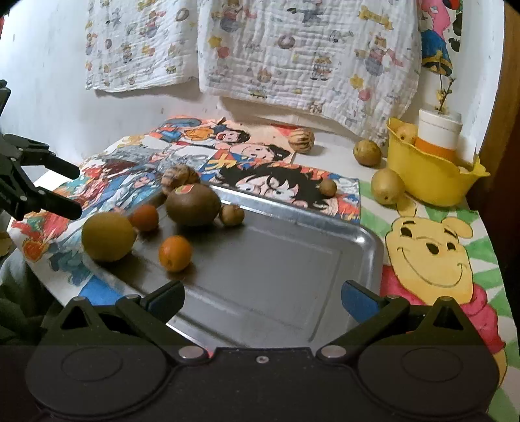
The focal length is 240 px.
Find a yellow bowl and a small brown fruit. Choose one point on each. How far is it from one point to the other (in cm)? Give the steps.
Yellow bowl: pixel (432, 179), depth ≈ 30.6 cm
Small brown fruit: pixel (231, 216), depth ≈ 27.7 cm
Offset in the image plane ≈ 30.4 cm
Depth offset = 30.6 − 27.7 = 2.9 cm
Distance = √(offset in the image plane² + depth offset²) = √(30.4² + 2.9²) = 30.5 cm
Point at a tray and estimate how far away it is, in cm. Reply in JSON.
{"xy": [262, 281], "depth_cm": 22.9}
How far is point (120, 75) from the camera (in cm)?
54.7
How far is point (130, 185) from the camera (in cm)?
34.6
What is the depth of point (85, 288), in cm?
19.9
